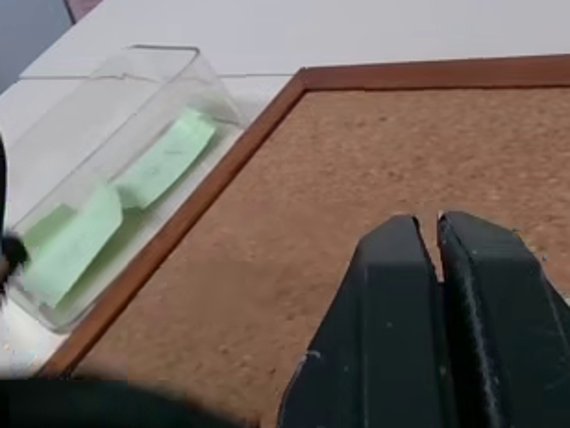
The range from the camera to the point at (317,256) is 268 mm.
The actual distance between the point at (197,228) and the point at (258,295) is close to 69 mm.
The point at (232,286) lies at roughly 285 mm from the camera.
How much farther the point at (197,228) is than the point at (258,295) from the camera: 59 mm.
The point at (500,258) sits 77 mm from the camera.
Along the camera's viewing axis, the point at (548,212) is 220 mm out.
